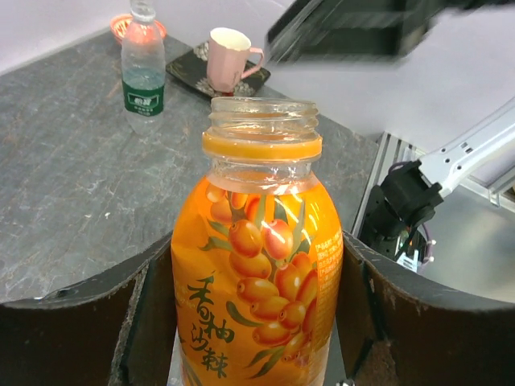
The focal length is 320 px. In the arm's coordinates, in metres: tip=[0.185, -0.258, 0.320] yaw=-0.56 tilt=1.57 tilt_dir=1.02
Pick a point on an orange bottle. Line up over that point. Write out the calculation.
Orange bottle: pixel (258, 241)
Going straight down, the gripper lands at: (258, 233)
Offset right in the picture ~ -0.010 m
Offset up in the picture ~ -0.032 m
Picture right, in the arm's axes = (cos(yaw), sin(yaw)) = (cos(-0.56), sin(-0.56)) = (0.847, -0.531)
Picture up, in the arm's axes = (-sin(yaw), cos(yaw)) = (0.531, 0.847)
Move = offset right * picture right + offset up * picture up = -0.010 * (0.847, -0.531) + (-0.032) * (0.531, 0.847) = (-0.025, -0.022) m
Target = tip + move = (0.185, -0.258) + (-0.025, -0.022) = (0.160, -0.280) m
Distance to move = sqrt((-0.025)**2 + (-0.022)**2) = 0.033 m
Lined up to begin with (within 0.02 m)? 0.033 >= 0.02, so no
